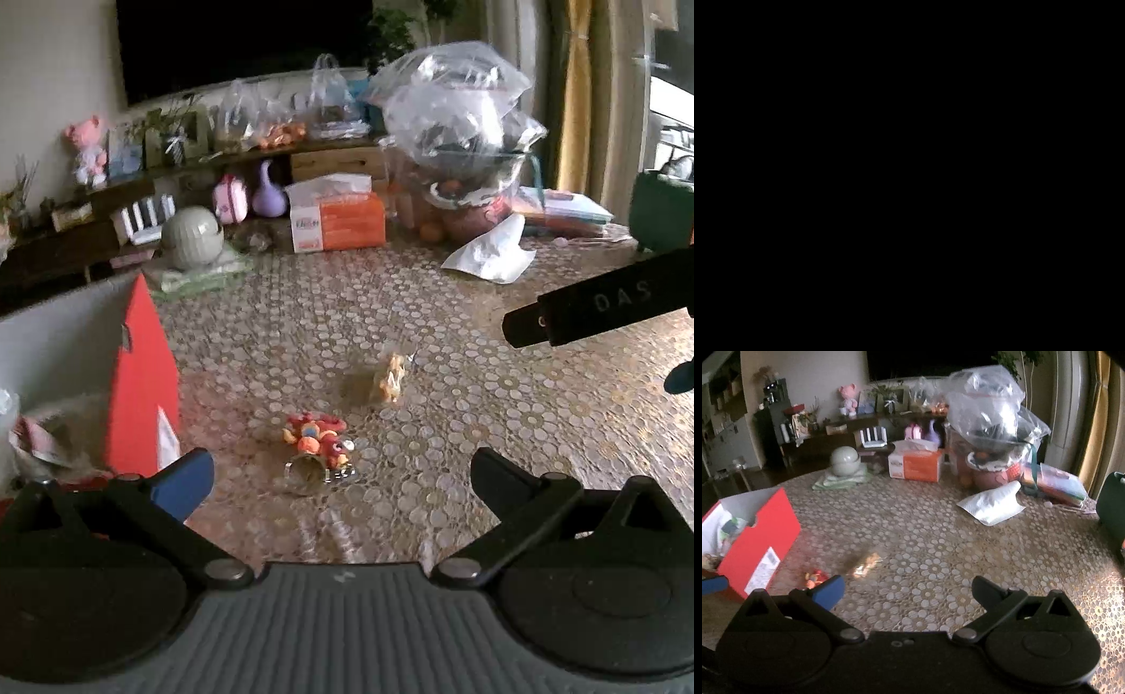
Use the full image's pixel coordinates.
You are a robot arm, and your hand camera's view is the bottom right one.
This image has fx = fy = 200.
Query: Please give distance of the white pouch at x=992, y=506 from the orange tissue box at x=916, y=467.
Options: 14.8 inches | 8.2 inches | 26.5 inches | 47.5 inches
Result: 8.2 inches
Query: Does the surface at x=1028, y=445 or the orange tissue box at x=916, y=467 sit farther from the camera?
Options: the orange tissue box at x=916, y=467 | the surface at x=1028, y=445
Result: the orange tissue box at x=916, y=467
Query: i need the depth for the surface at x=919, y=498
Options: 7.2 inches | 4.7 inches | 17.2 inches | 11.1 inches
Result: 17.2 inches
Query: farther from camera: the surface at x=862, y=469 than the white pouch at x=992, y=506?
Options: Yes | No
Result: Yes
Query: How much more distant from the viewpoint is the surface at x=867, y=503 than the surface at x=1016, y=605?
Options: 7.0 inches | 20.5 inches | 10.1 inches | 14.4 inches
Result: 14.4 inches
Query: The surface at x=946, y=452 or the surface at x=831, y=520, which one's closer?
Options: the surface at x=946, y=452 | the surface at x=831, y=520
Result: the surface at x=831, y=520
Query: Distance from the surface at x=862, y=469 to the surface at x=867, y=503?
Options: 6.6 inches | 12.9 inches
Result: 6.6 inches
